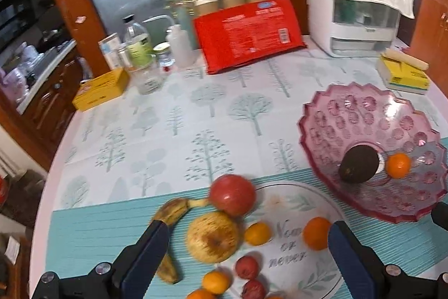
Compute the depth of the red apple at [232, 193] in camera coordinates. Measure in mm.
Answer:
Depth: 285 millimetres.
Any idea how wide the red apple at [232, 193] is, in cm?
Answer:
Around 6.2 centimetres across.
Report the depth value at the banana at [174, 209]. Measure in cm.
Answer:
The camera is 31.5 centimetres from the banana at [174, 209].
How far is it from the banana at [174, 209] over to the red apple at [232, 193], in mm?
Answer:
Around 99 millimetres.
